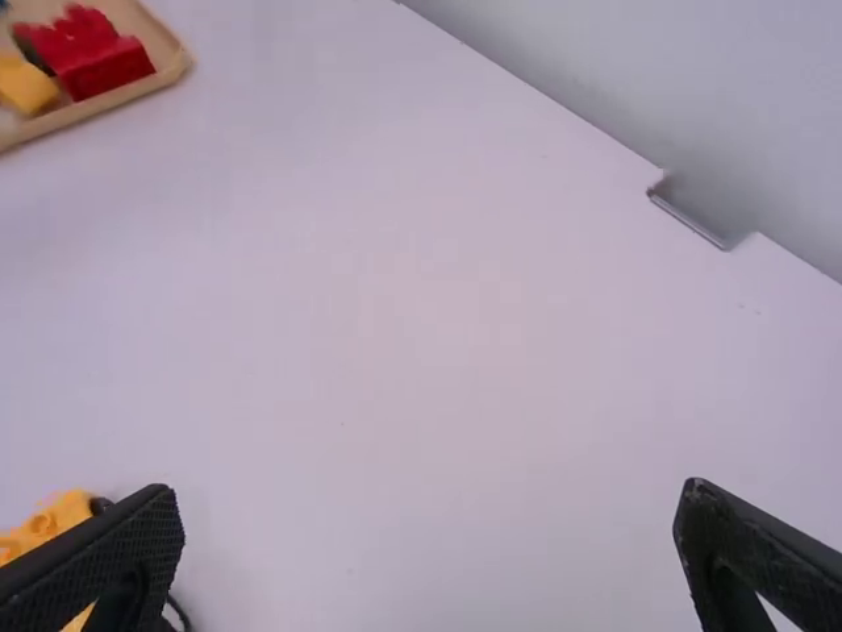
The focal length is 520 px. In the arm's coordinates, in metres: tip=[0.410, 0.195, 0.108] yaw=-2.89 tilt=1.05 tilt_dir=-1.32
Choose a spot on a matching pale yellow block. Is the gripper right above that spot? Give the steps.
Matching pale yellow block: at (28, 91)
Where the gripper would land: (430, 601)
Gap right in the image ≈ -0.283 m
Gap up in the image ≈ 0.317 m
Image right, in the arm's axes = (cos(yaw), sin(yaw)) = (cos(-2.89), sin(-2.89)) = (-0.969, -0.249)
Image up, in the arm's axes = (-sin(yaw), cos(yaw)) = (0.249, -0.969)
Move = gap right × image right + gap up × image up = -0.283 × (-0.969, -0.249) + 0.317 × (0.249, -0.969) = (0.353, -0.237) m
Target = tip + move = (0.410, 0.195) + (0.353, -0.237) = (0.763, -0.042) m
Distance to move = √(0.353² + (-0.237)²) = 0.425 m
Lined up (within 0.02 m)? 0.425 ≥ 0.02, so no
